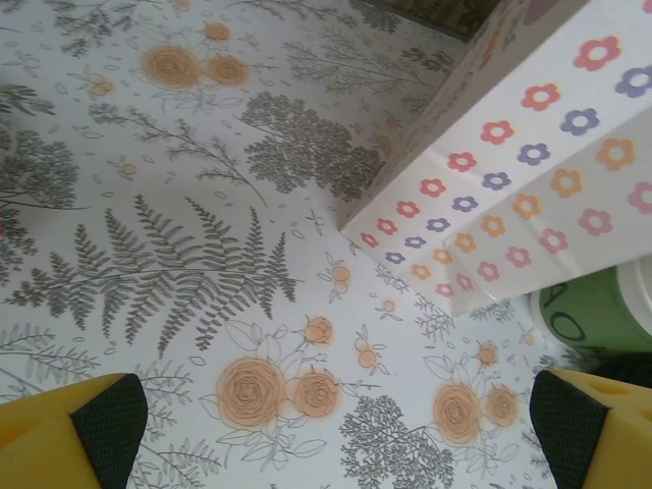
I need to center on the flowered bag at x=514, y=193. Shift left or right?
right

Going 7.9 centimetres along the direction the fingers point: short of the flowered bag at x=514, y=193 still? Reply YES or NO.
YES

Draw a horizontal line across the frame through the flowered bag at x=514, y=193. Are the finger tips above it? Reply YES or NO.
NO

